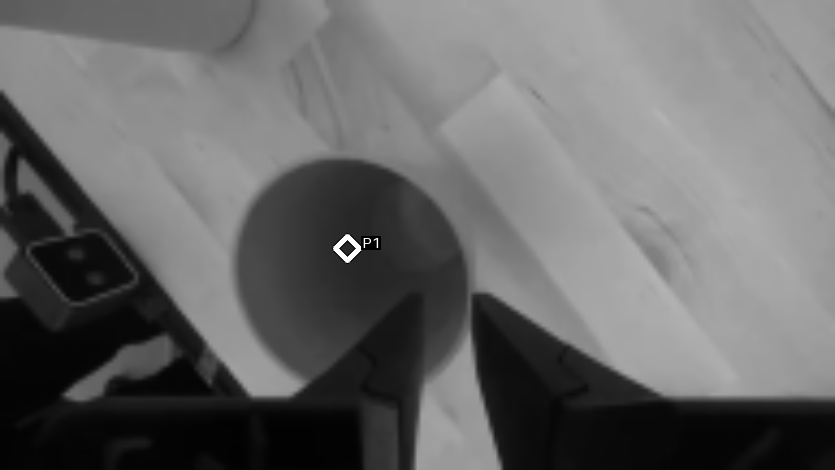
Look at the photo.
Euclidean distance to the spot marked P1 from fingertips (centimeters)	9.7
